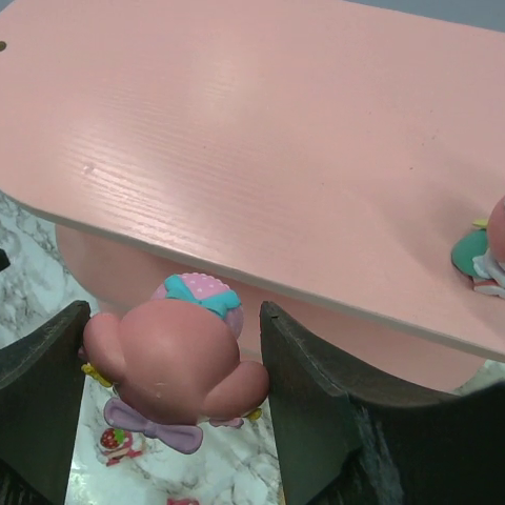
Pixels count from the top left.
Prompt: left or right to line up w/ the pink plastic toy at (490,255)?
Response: Right.

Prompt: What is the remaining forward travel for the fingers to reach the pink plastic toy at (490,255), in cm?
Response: 2.1 centimetres.

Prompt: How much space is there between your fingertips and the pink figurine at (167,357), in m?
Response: 0.034 metres.

